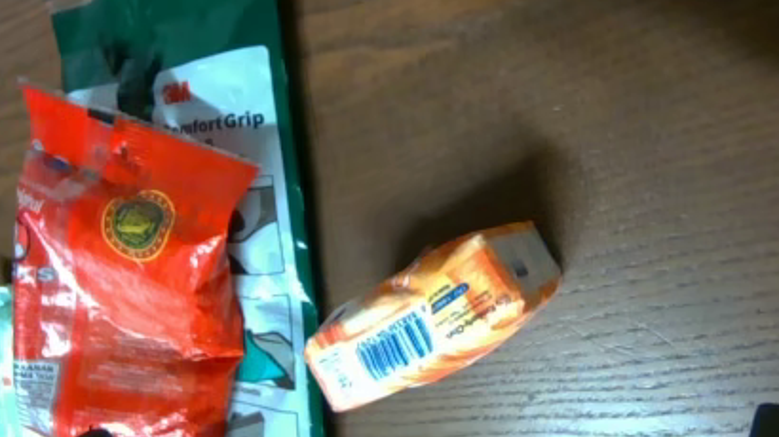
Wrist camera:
How long would the packet @ (407,335) be if I held it up to a ruler in centimeters? Just the number.
Answer: 8.2
need width of the packet @ (407,335)
In centimeters, please. Just the number.
Answer: 3.3
Estimate the distance from the camera to the packet @ (407,335). In centimeters, please. Just the number.
Answer: 17.8
Camera-to-long dark green pouch range in centimeters? Just the number.
Answer: 25.4
